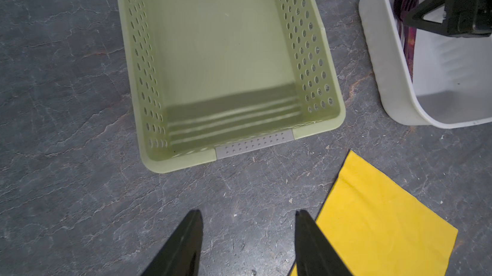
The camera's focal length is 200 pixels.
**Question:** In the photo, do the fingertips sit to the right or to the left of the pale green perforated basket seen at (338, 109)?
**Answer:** left

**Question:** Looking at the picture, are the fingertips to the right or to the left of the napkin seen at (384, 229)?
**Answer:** left

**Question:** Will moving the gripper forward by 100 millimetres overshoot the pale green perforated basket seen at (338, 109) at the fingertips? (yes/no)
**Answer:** No.

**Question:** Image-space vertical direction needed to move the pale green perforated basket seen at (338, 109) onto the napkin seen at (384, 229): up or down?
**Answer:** down

